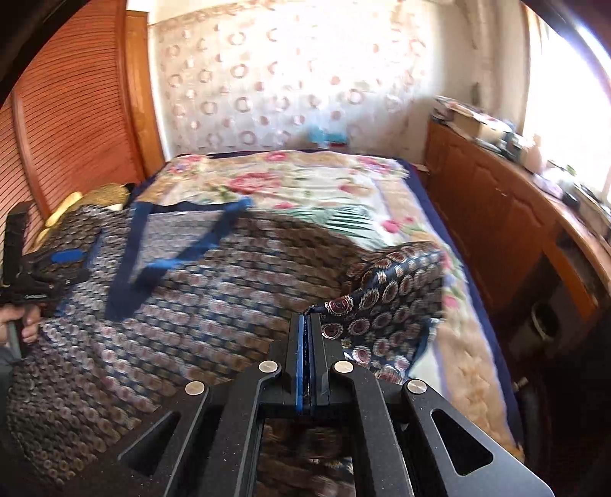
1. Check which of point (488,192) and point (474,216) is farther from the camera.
point (474,216)
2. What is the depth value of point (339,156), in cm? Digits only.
126.4
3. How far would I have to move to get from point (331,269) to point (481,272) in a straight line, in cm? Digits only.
126.3
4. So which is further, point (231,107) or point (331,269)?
point (231,107)
